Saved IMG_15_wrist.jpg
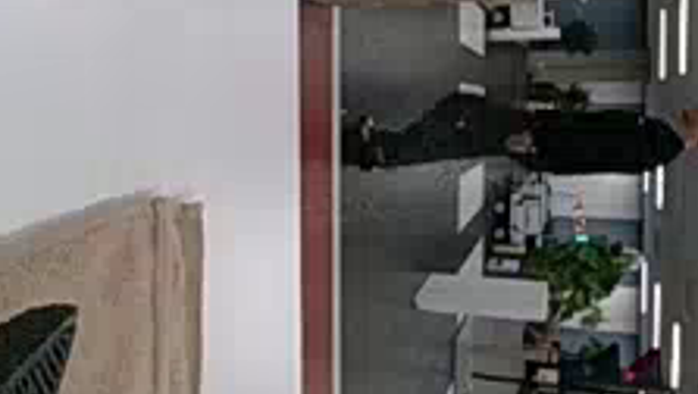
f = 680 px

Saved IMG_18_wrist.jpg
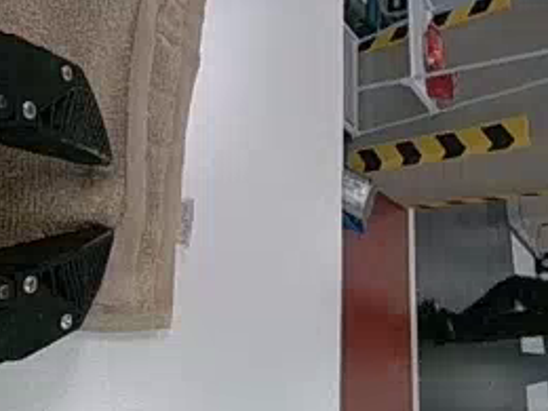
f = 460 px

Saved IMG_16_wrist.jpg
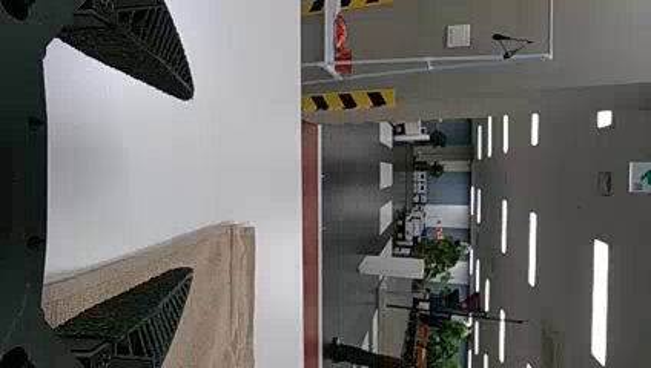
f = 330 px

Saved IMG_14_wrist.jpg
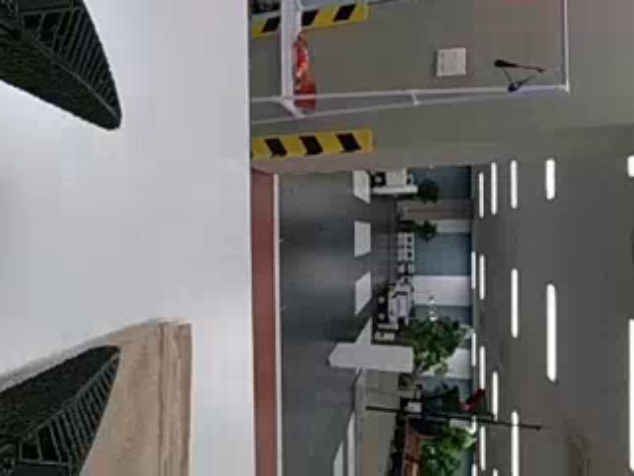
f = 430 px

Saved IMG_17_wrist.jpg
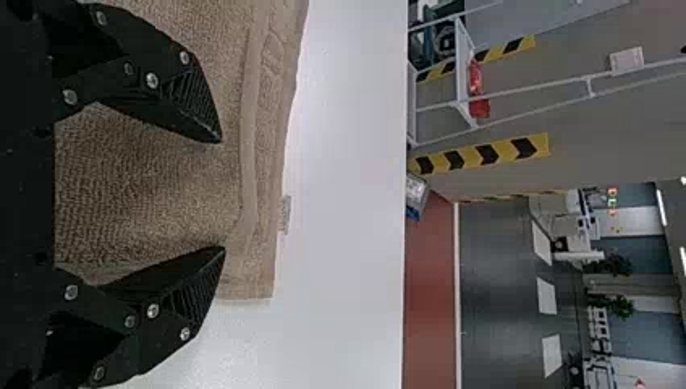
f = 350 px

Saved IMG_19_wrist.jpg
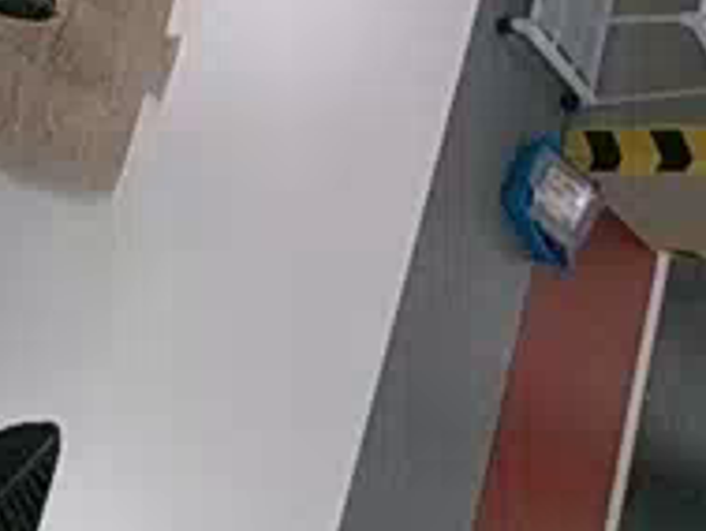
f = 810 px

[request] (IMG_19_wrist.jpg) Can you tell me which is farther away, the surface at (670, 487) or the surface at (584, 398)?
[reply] surface at (670, 487)
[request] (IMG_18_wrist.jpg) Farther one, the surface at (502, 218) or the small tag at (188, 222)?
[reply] surface at (502, 218)
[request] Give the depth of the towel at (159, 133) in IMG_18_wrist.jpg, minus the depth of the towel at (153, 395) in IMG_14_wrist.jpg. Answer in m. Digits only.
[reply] -0.13
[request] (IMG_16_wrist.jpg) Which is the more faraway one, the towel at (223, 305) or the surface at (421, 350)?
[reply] surface at (421, 350)
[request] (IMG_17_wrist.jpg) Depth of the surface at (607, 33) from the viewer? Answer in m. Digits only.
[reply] 1.75
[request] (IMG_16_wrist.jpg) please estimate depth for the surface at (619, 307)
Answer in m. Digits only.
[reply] 3.06
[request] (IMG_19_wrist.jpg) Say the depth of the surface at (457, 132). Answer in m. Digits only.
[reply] 1.85
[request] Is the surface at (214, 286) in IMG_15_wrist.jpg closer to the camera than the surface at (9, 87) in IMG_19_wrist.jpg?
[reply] no
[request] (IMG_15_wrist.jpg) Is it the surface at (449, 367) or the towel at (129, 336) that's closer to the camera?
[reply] towel at (129, 336)
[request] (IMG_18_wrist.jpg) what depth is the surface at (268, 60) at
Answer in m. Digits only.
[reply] 0.34
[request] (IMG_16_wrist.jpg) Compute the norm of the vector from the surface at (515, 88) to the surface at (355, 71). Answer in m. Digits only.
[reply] 0.91
